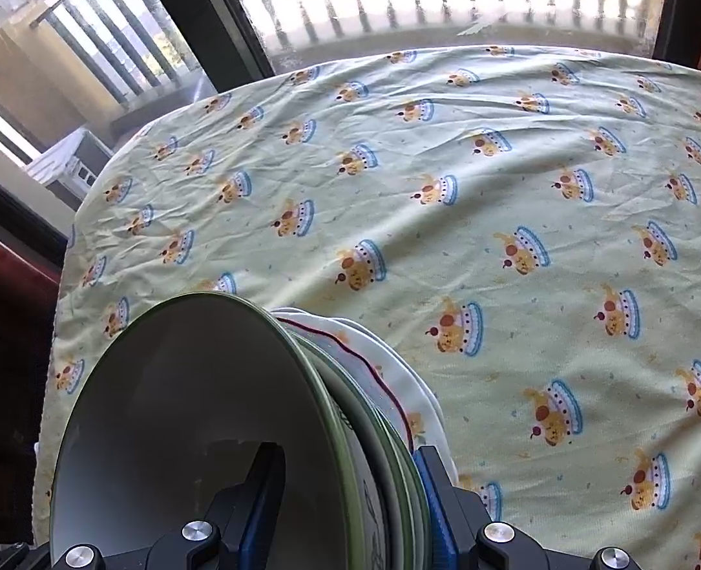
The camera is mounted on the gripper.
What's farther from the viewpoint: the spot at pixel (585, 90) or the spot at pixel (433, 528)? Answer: the spot at pixel (585, 90)
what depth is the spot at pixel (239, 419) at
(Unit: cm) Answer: 12.1 centimetres
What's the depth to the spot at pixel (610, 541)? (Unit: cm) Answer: 15.8 centimetres
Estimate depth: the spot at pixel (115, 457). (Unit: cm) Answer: 11.7 centimetres
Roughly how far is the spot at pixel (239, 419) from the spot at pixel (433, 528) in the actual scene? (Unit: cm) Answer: 7.1 centimetres
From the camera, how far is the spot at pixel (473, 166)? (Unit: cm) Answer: 30.5 centimetres
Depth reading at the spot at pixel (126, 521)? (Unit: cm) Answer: 11.0 centimetres
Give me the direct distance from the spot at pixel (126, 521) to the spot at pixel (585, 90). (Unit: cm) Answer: 49.9 centimetres
